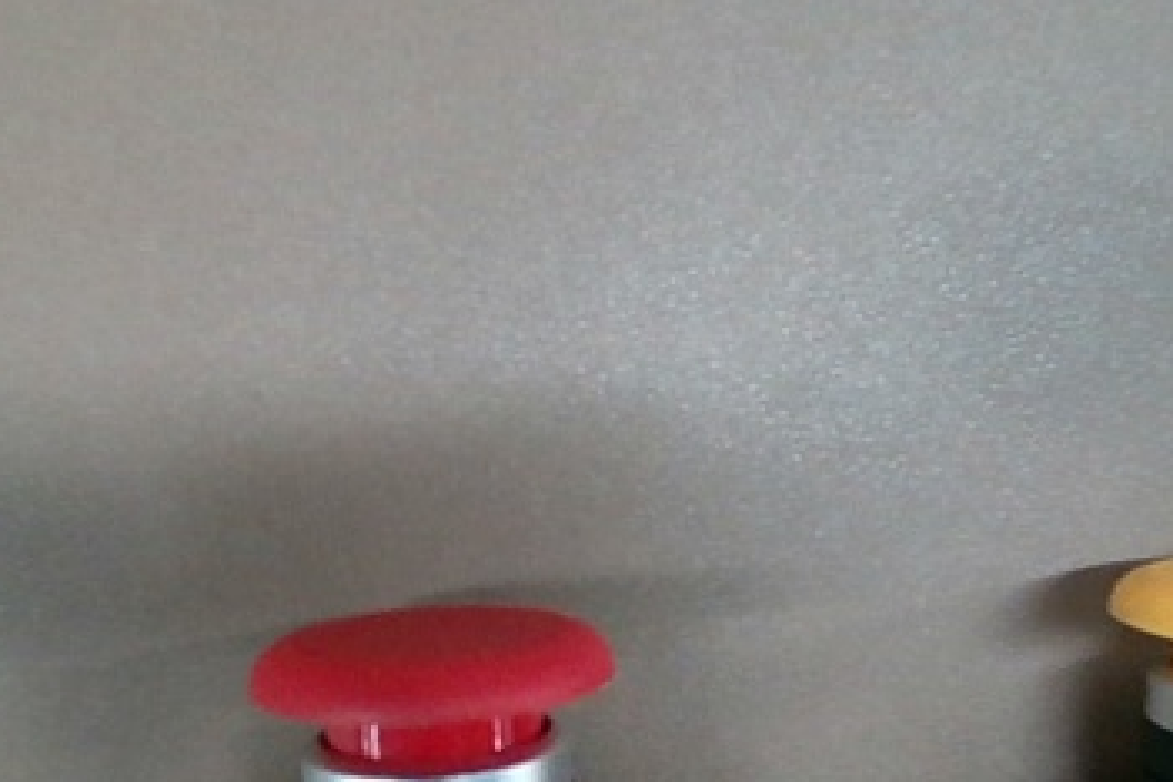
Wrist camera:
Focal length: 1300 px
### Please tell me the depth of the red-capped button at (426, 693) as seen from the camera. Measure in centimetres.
13.0 centimetres.

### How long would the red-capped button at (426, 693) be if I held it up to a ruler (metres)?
0.036 metres.

